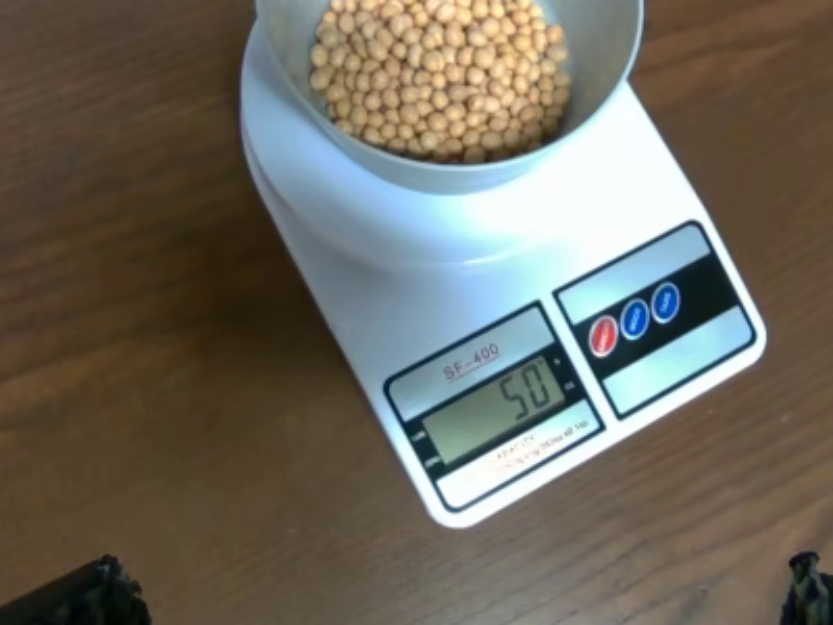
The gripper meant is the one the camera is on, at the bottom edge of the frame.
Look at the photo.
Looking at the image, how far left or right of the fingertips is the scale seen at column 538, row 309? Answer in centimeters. Right by 2.7 cm.
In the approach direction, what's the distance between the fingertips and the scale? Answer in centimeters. Roughly 17.0 cm.
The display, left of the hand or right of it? Right.
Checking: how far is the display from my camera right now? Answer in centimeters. Roughly 25.3 cm.
